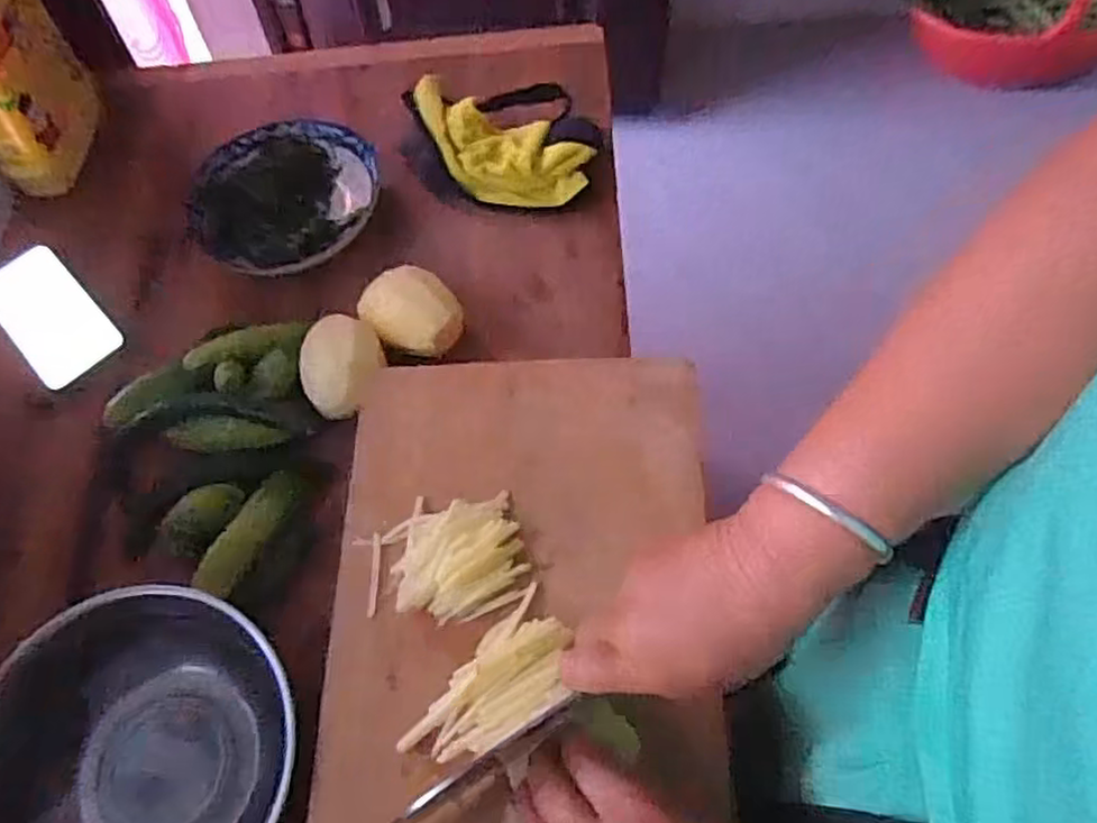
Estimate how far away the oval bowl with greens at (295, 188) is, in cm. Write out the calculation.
Endpoints: (188, 198), (379, 198)
Real span ≈ 17.6 cm
Apparent span = 379 - 188 = 191 px
Focal length ≈ 780 px
Depth = focal length * real span / apparent span = 780 * 17.6 / 191 = 71.9 cm
